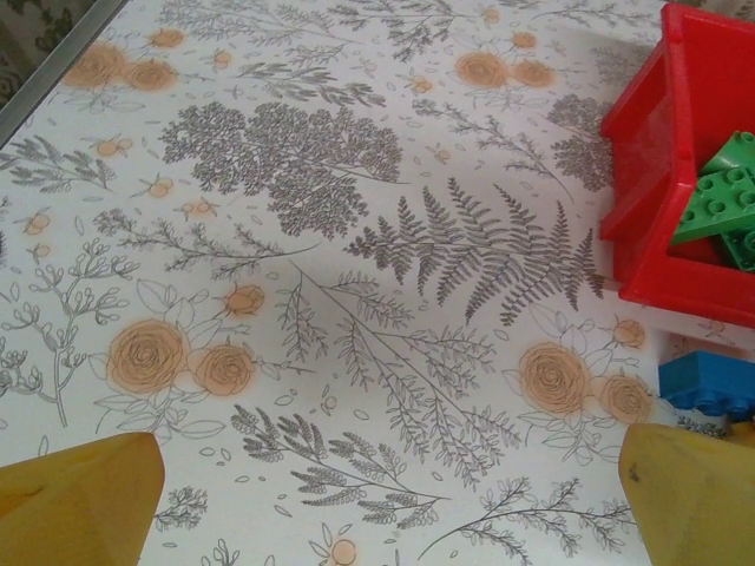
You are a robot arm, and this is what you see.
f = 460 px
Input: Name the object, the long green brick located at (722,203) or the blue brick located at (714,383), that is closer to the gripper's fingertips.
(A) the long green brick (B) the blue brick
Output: (B) the blue brick
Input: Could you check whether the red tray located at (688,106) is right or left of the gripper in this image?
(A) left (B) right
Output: (B) right
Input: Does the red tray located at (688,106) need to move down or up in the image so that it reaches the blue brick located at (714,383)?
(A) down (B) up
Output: (A) down
